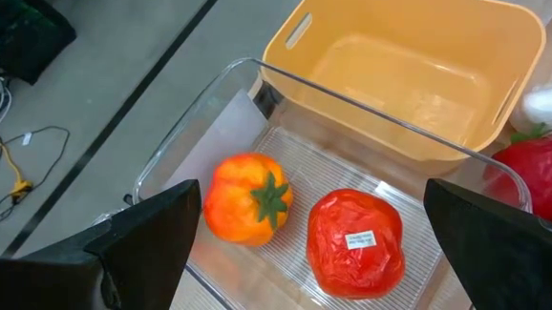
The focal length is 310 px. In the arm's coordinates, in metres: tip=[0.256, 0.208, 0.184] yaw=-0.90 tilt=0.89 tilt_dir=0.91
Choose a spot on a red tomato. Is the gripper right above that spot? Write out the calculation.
Red tomato: at (355, 241)
Where the gripper would land: (349, 252)
Gap right in the picture ≈ 0.005 m
Gap up in the picture ≈ 0.008 m
Picture right, in the arm's axes = (cos(yaw), sin(yaw)) = (cos(-0.90), sin(-0.90)) = (0.622, -0.783)
Picture up, in the arm's axes = (-sin(yaw), cos(yaw)) = (0.783, 0.622)
Move = gap right × picture right + gap up × picture up = 0.005 × (0.622, -0.783) + 0.008 × (0.783, 0.622) = (0.009, 0.001) m
Goal = tip + move = (0.256, 0.208) + (0.009, 0.001) = (0.265, 0.209) m
Distance to move = √(0.009² + 0.001²) = 0.009 m
Lined up (within 0.02 m)? 0.009 < 0.02, so yes
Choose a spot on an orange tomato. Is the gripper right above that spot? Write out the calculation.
Orange tomato: at (248, 196)
Where the gripper would land: (349, 252)
Gap right in the picture ≈ -0.075 m
Gap up in the picture ≈ 0.045 m
Picture right, in the arm's axes = (cos(yaw), sin(yaw)) = (cos(-0.90), sin(-0.90)) = (0.622, -0.783)
Picture up, in the arm's axes = (-sin(yaw), cos(yaw)) = (0.783, 0.622)
Move = gap right × picture right + gap up × picture up = -0.075 × (0.622, -0.783) + 0.045 × (0.783, 0.622) = (-0.011, 0.087) m
Goal = tip + move = (0.256, 0.208) + (-0.011, 0.087) = (0.245, 0.295) m
Distance to move = √((-0.011)² + 0.087²) = 0.088 m
Lined up (within 0.02 m)? 0.088 ≥ 0.02, so no
